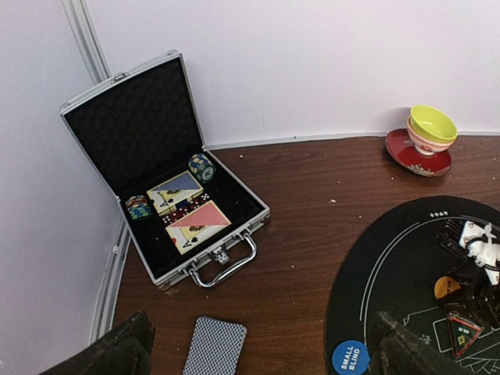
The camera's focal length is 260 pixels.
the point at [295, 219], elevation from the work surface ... 0.0 cm
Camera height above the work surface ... 34.7 cm
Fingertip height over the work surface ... 24.2 cm
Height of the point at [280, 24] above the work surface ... 24.8 cm
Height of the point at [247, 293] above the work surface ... 0.0 cm
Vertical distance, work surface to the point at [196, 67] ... 18.3 cm
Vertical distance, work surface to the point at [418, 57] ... 18.7 cm
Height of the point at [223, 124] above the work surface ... 4.5 cm
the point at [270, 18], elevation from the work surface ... 26.0 cm
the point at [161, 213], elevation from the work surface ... 2.8 cm
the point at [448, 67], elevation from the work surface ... 17.2 cm
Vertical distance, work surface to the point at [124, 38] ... 27.8 cm
